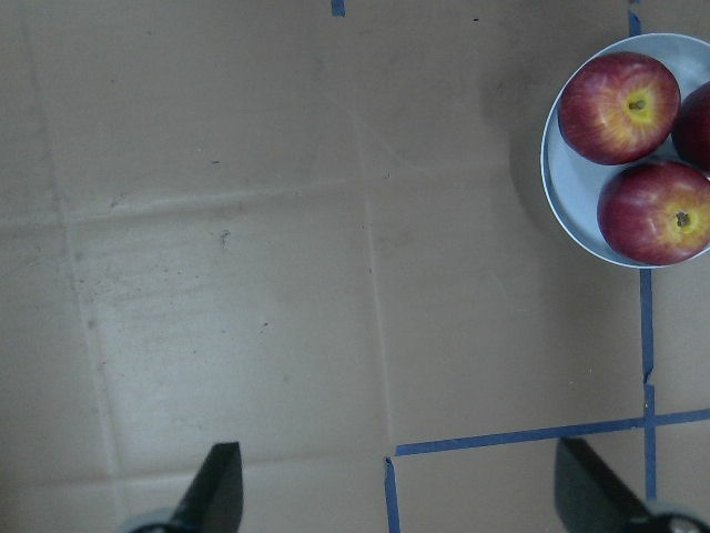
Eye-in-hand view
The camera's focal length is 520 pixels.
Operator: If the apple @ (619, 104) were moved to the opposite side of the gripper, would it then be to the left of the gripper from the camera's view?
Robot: yes
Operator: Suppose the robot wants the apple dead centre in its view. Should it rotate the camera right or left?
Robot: right
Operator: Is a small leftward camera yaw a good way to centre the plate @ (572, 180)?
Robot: no
